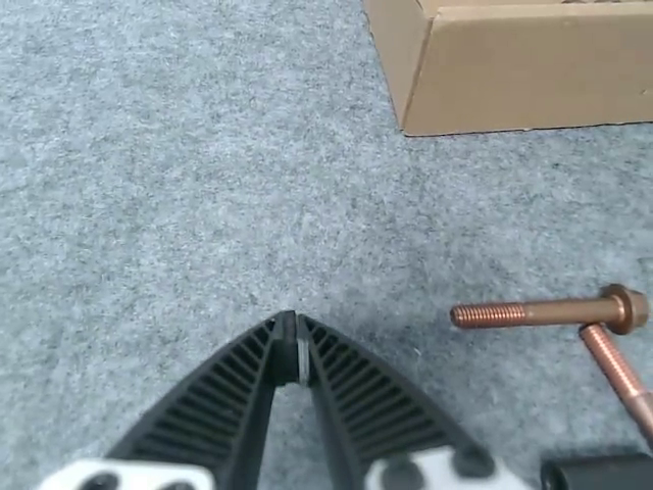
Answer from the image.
the surface at (513, 359) distance from lens (meters): 0.155
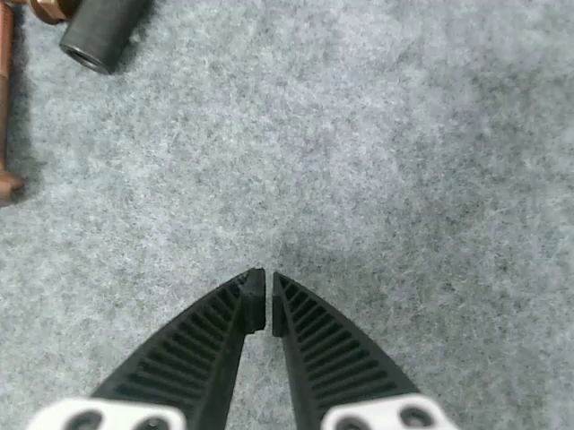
the surface at (525, 235) distance from lens (meters): 0.141
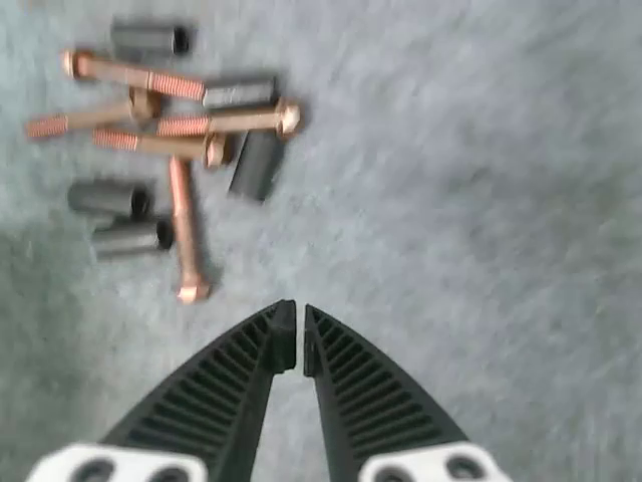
the surface at (589, 186) distance from lens (meters): 0.214
